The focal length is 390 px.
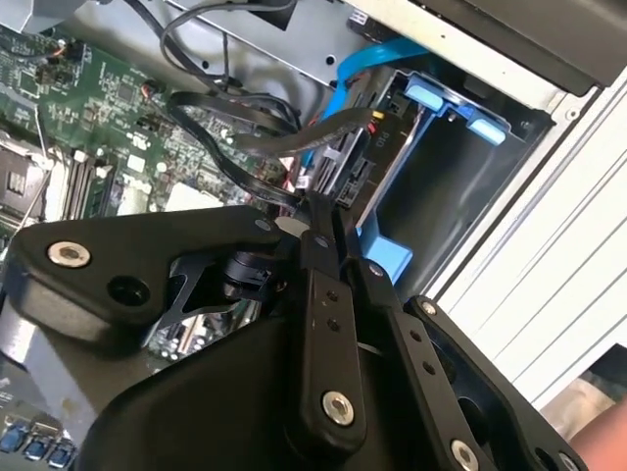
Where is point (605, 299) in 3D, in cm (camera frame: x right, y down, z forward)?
(28.6, 6.4, 37.4)

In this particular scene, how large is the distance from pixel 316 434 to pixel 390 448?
1.8cm

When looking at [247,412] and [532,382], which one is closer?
[247,412]

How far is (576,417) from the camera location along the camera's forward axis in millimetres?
610

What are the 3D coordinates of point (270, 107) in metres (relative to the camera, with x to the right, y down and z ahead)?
(-0.033, -0.103, 0.315)

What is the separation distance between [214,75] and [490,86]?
227 millimetres

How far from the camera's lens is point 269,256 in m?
0.110

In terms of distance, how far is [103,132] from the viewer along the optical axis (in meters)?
0.336

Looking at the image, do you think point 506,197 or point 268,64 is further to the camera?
point 268,64

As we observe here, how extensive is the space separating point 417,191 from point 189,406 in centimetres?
24.0

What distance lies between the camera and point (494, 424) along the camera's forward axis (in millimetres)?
88

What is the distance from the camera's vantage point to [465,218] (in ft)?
0.659

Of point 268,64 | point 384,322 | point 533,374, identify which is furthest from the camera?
point 533,374

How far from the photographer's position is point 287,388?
72 millimetres

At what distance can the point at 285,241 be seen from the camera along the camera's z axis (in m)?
0.118

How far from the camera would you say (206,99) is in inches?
11.85

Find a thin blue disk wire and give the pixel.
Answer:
(361, 66)

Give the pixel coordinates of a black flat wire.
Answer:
[295, 132]

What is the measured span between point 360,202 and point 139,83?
0.230 m
